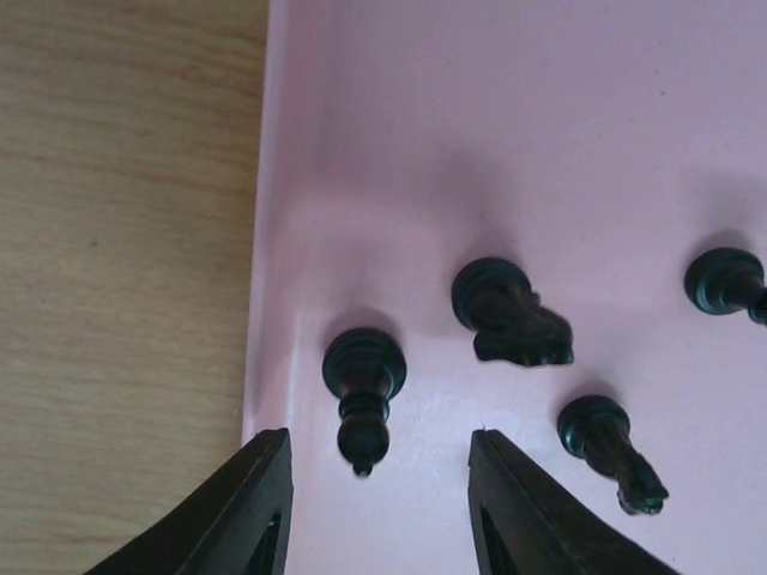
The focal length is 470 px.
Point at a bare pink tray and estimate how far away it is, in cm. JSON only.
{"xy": [579, 140], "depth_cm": 9.5}
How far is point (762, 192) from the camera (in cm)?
10.0
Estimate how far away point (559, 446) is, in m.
0.125
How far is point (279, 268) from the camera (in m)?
0.099
